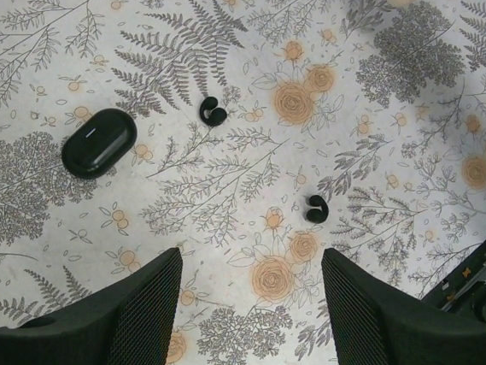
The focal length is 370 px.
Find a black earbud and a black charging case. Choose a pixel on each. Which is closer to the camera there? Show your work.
Black earbud: at (213, 114), depth ≈ 33.4 cm
Black charging case: at (104, 138), depth ≈ 29.6 cm
Depths: 29.6 < 33.4
Closer: black charging case
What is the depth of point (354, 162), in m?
0.372
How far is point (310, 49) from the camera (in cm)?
37.8
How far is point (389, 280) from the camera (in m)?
0.363
